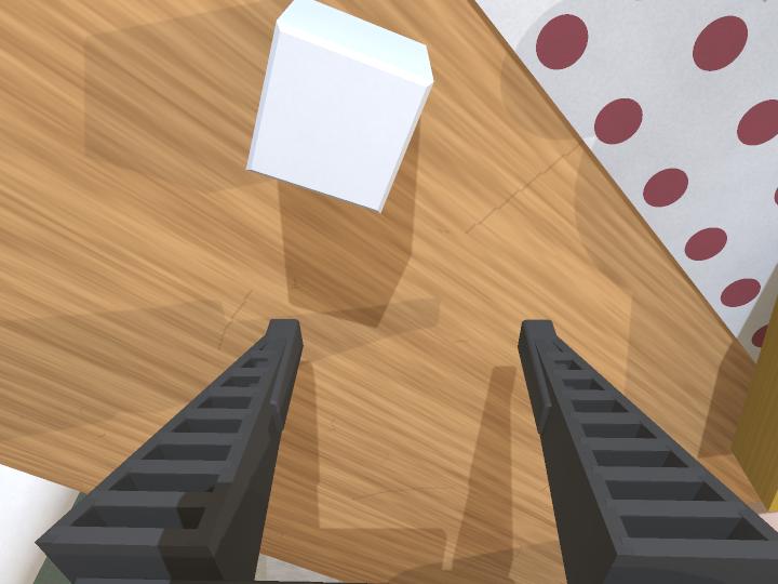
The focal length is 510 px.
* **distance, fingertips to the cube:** 0.075 m
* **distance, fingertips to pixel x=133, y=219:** 0.088 m
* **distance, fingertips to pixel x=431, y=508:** 0.136 m
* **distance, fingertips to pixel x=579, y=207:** 0.062 m
